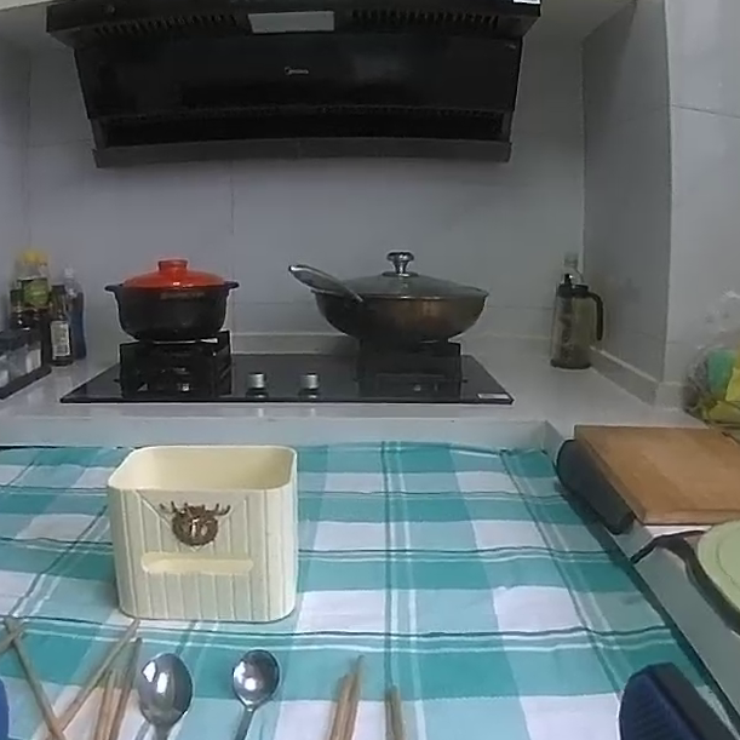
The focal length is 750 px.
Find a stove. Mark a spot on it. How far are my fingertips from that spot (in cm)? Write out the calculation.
Where the fingertips would meet: pixel (316, 649), depth ~ 12.9 cm
Stove: pixel (151, 374), depth ~ 131.8 cm
Forward = object depth - fingertip depth = 131.8 - 12.9 = 118.9 cm
Right of the fingertips ~ -28.6 cm
Down from the fingertips ~ -16.1 cm
Straight-line distance = sqrt(forward**2 + right**2 + down**2) = sqrt(118.9**2 + (-28.6)**2 + (-16.1)**2) = 123.3 cm
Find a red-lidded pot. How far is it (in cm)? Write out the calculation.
Pixel: (165, 303)
Opposite edges: (116, 299), (227, 299)
Apparent span = 227 - 116 = 111 px
Physical span ~ 20.3 cm
Depth = focal length * physical span / apparent span = 750 * 20.3 / 111 = 137.2 cm
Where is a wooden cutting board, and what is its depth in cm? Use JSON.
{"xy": [670, 472], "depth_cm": 76.4}
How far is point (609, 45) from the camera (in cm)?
123.6
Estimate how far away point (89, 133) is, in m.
1.53
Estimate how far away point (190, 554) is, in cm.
62.3
